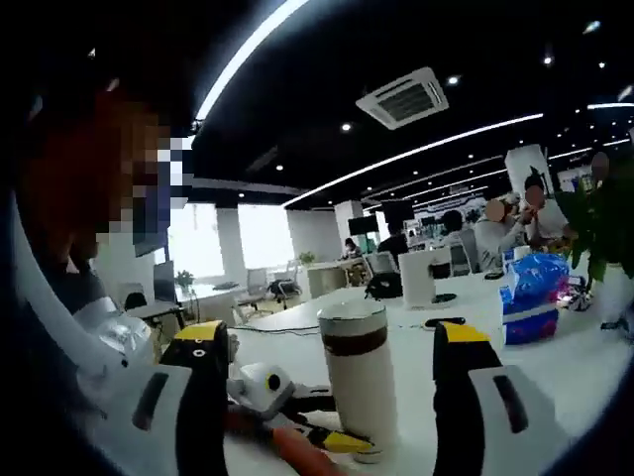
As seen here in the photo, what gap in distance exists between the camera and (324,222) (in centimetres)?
644.6

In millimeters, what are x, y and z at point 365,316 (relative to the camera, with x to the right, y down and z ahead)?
(29, 65, 152)

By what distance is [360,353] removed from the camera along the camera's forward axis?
149 mm

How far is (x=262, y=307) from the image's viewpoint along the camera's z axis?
12.261 ft

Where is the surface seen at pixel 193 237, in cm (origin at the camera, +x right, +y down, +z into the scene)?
(-313.2, 9.3, 415.6)

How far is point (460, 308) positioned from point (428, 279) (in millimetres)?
165

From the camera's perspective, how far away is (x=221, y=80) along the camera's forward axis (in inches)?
56.48

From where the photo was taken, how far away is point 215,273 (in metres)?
4.42

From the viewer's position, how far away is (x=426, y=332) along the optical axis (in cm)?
48.3

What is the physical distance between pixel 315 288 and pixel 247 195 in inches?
130.50

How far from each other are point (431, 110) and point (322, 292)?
149.65 inches

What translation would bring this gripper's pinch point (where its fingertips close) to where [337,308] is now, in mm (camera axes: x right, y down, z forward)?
(-3, 13, 53)

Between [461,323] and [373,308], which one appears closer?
[373,308]

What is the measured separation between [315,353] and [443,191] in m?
6.15

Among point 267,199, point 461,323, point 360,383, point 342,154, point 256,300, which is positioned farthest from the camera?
point 267,199

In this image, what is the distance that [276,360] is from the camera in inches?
19.08

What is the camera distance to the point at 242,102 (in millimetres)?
2214

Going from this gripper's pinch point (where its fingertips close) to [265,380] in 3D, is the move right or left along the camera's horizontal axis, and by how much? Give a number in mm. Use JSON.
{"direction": "left", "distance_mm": 87}

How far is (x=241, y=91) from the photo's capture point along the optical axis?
6.581 ft

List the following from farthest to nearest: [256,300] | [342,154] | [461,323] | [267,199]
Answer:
[267,199], [342,154], [256,300], [461,323]

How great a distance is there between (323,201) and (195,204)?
12.164 ft

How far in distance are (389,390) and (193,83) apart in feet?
9.25

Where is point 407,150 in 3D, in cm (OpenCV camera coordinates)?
(172.4, -180.3, 404.9)

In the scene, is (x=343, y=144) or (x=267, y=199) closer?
(x=343, y=144)

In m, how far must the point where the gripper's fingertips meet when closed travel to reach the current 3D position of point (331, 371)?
0.08

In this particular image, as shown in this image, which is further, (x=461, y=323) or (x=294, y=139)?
(x=294, y=139)

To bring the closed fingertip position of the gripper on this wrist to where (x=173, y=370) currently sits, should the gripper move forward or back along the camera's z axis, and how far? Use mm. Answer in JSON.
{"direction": "back", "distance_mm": 77}
